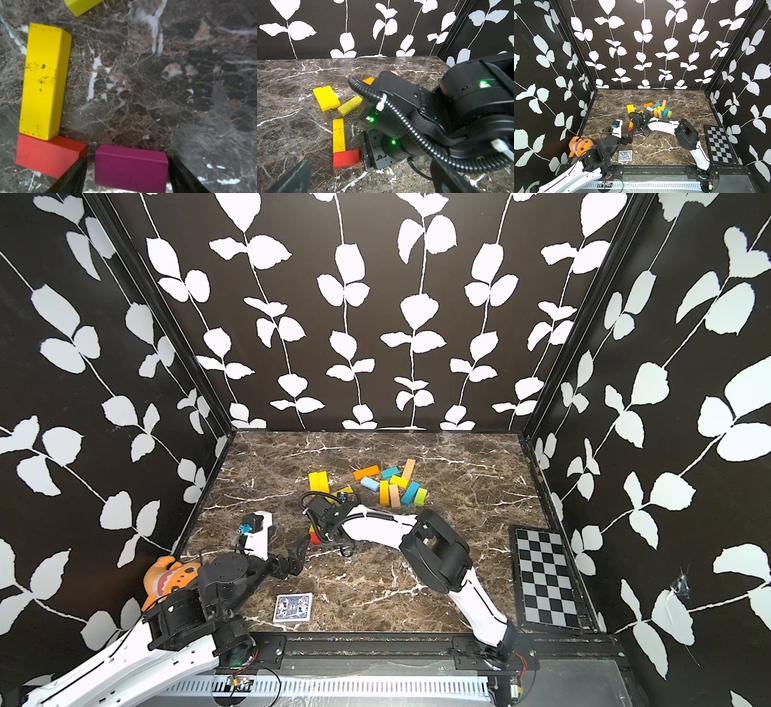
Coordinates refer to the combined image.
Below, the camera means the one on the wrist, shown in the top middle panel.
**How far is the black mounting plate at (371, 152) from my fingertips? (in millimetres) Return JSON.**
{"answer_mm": 134}

